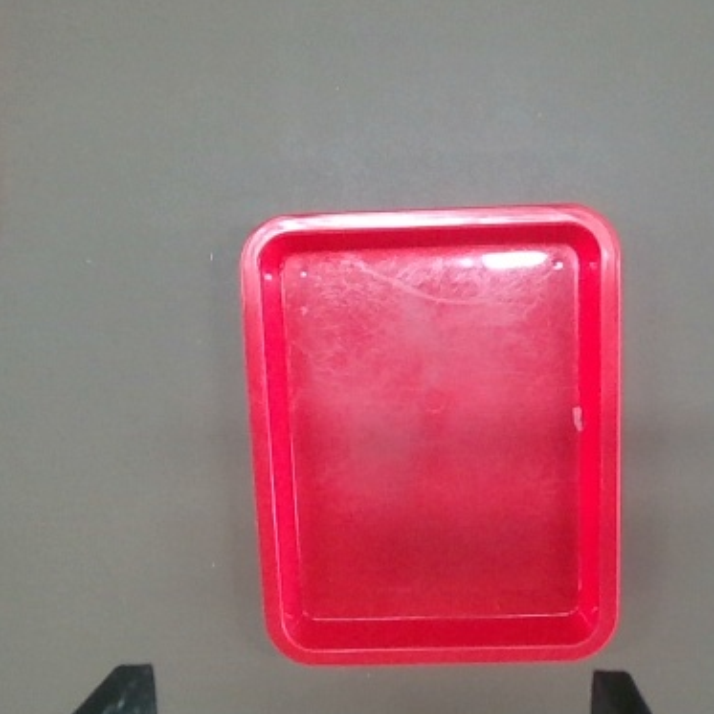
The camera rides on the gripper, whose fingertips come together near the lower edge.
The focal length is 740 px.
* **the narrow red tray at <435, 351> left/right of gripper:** right
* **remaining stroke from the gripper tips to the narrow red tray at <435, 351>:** 399 millimeters
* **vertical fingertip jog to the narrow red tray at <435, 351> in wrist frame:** 63 millimeters up
